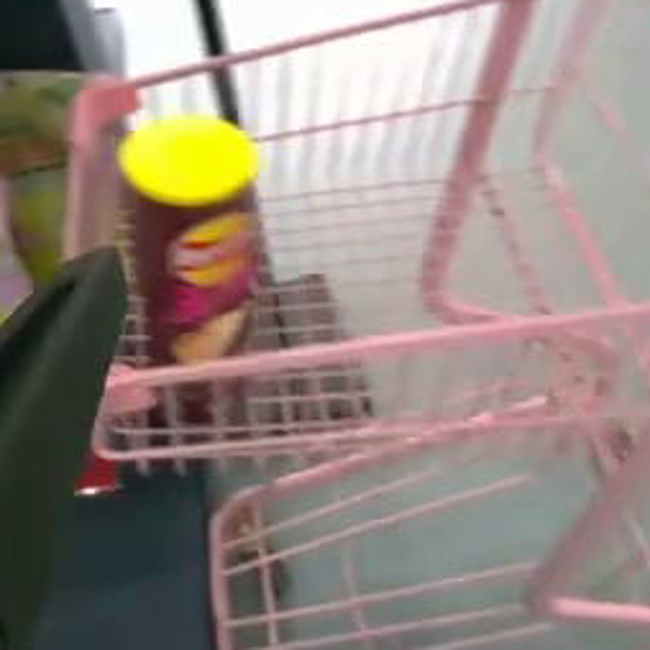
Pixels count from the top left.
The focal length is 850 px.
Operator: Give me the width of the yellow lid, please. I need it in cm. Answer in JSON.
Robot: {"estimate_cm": 7.0}
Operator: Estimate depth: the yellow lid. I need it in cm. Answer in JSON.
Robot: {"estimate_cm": 43.6}
